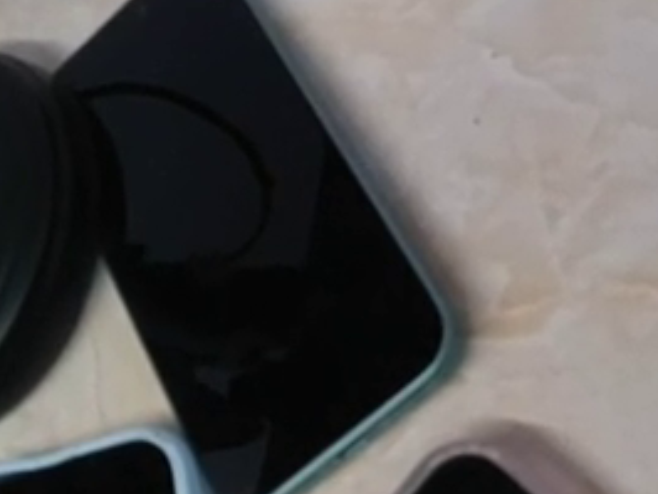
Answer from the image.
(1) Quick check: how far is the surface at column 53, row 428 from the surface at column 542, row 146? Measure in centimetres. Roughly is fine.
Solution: 15 centimetres
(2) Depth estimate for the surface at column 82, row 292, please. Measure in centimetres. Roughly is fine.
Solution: 33 centimetres
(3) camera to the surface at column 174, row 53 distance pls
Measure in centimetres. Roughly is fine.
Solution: 33 centimetres
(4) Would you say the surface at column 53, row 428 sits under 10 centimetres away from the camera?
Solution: No
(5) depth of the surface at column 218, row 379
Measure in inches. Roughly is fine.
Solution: 12 inches
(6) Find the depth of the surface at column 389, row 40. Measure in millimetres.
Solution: 311 millimetres
